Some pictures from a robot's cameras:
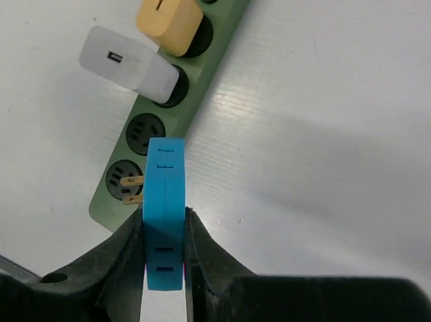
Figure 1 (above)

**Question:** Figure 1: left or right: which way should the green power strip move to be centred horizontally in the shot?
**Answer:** right

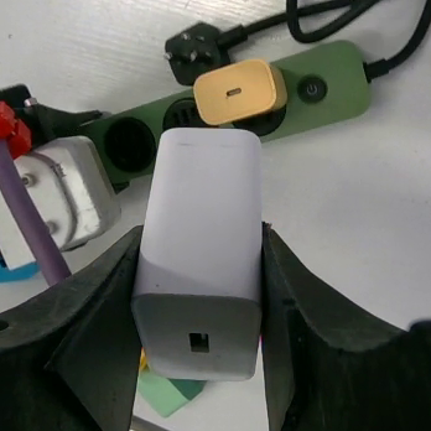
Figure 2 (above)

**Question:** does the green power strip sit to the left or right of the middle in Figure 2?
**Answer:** right

